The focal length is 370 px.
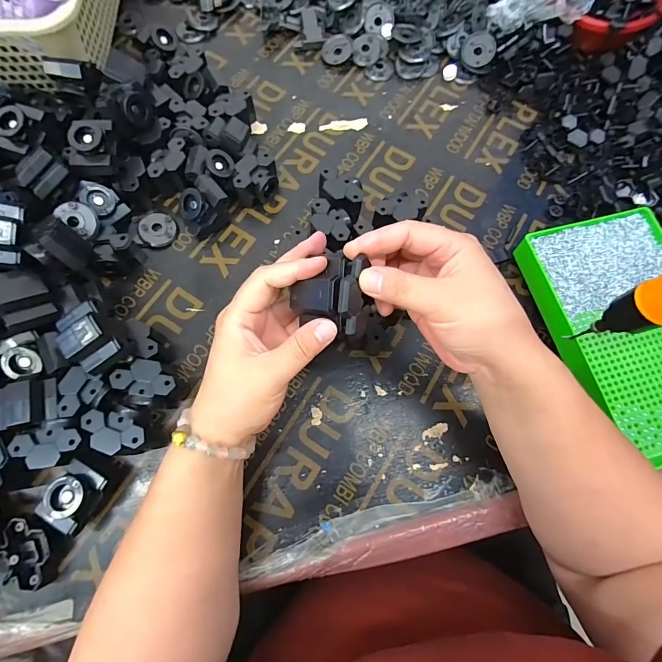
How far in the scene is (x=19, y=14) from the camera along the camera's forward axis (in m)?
0.375

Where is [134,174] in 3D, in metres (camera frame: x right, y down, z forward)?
(-0.217, -0.173, 0.406)

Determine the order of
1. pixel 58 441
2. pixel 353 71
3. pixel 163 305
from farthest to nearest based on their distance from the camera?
pixel 353 71
pixel 163 305
pixel 58 441

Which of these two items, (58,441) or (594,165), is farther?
(594,165)

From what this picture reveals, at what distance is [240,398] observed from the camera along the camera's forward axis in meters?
0.248

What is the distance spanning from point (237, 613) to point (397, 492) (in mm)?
166

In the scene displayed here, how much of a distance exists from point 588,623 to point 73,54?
72.8 cm

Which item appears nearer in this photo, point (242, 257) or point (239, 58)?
point (242, 257)

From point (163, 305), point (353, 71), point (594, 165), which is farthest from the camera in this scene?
point (353, 71)

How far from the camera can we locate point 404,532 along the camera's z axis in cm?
32.7

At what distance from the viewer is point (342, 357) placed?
0.385 m

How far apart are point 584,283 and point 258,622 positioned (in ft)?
1.760

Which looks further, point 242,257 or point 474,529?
point 242,257

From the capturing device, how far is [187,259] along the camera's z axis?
1.360 feet

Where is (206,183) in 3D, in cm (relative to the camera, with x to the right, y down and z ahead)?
(-13.5, -16.0, 40.0)

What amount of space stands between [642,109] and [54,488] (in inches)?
29.98

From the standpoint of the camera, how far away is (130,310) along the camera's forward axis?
0.393 meters

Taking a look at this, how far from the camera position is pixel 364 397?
1.218 feet

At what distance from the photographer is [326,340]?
25.6 cm

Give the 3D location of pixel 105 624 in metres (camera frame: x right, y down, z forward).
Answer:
(-0.151, 0.195, 0.245)

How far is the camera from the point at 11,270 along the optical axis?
343 millimetres

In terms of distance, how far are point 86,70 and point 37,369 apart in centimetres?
31.5

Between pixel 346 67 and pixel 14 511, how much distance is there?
24.95 inches
